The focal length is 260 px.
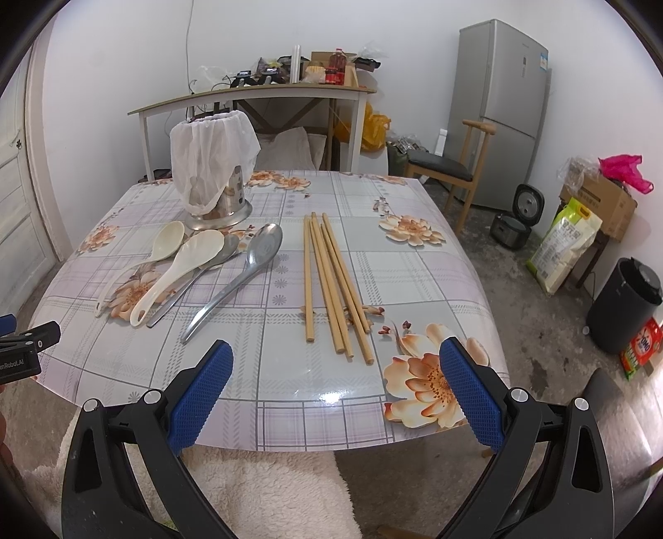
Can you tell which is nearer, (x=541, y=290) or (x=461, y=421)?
(x=461, y=421)

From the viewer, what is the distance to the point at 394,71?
1646 millimetres

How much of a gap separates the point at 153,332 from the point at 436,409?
0.27 meters

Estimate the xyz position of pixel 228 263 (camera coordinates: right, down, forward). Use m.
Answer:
(-0.135, -0.011, 0.294)

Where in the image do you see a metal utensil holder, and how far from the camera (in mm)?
[216, 174], 301 mm

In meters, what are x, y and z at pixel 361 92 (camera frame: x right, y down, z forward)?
(0.093, -0.716, 0.827)

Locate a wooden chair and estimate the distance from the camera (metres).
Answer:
[451, 165], 1.148 metres

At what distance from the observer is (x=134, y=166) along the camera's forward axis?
1.34 meters

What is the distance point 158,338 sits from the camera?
0.639 feet

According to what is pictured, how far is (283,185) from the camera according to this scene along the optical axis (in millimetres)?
501

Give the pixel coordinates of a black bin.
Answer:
[625, 307]

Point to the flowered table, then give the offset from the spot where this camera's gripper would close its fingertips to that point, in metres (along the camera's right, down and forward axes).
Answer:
(394, 270), offset (0.068, -0.040, 0.183)

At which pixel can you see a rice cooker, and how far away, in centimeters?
(517, 216), 139.1 centimeters

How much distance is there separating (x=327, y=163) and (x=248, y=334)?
5.288 ft

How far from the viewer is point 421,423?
0.16 m

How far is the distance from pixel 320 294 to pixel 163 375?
0.579ft

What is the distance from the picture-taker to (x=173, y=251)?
0.28 meters

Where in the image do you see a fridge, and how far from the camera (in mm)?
[502, 99], 1239 mm

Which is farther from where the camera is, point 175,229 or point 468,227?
point 468,227

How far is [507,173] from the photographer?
5.338 feet

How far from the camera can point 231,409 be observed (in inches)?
6.22

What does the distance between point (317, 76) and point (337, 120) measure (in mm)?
389

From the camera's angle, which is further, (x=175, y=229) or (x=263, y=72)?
(x=263, y=72)
